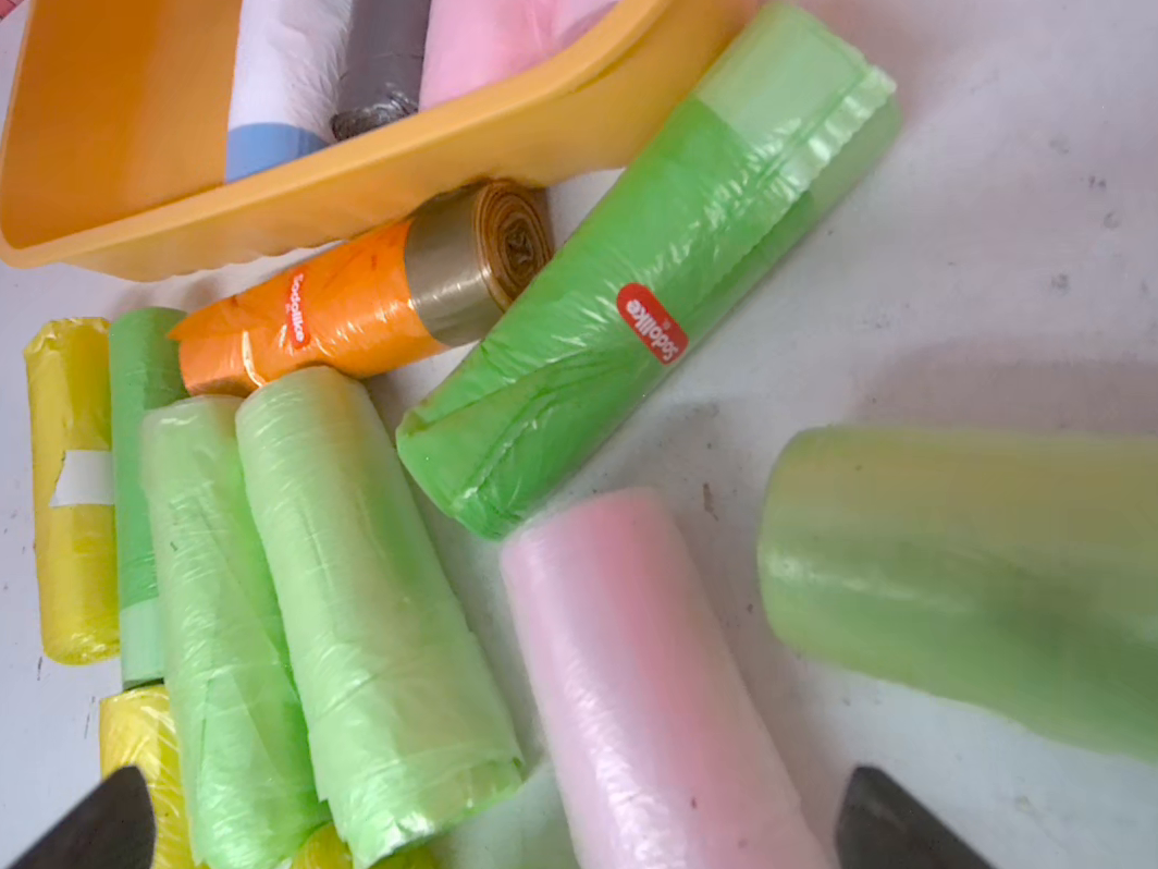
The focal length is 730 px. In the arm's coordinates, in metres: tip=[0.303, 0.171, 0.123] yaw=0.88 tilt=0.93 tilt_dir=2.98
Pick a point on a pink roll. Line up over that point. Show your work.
Pink roll: pixel (660, 737)
Spot straight below the gripper: (699, 747)
Gap right in the image ≈ -0.008 m
Gap up in the image ≈ 0.001 m
Image right, in the arm's axes = (cos(yaw), sin(yaw)) = (cos(0.88), sin(0.88)) = (0.637, 0.771)
Image up, in the arm's axes = (-sin(yaw), cos(yaw)) = (-0.771, 0.637)
Move = gap right * image right + gap up * image up = -0.008 * (0.637, 0.771) + 0.001 * (-0.771, 0.637) = (-0.006, -0.006) m
New position = tip + move = (0.303, 0.171) + (-0.006, -0.006) = (0.297, 0.165) m
Length of the move = sqrt((-0.006)^2 + (-0.006)^2) = 0.008 m
Already lined up (within 0.02 m)? 0.008 < 0.02, so yes
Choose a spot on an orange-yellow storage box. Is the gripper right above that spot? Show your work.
Orange-yellow storage box: pixel (115, 23)
Spot straight below the gripper: (699, 747)
Gap right in the image ≈ -0.298 m
Gap up in the image ≈ 0.318 m
Image right, in the arm's axes = (cos(yaw), sin(yaw)) = (cos(0.88), sin(0.88)) = (0.637, 0.771)
Image up, in the arm's axes = (-sin(yaw), cos(yaw)) = (-0.771, 0.637)
Move = gap right * image right + gap up * image up = -0.298 * (0.637, 0.771) + 0.318 * (-0.771, 0.637) = (-0.435, -0.027) m
New position = tip + move = (0.303, 0.171) + (-0.435, -0.027) = (-0.132, 0.144) m
Length of the move = sqrt((-0.435)^2 + (-0.027)^2) = 0.436 m
Lined up (within 0.02 m)? 0.436 >= 0.02, so no
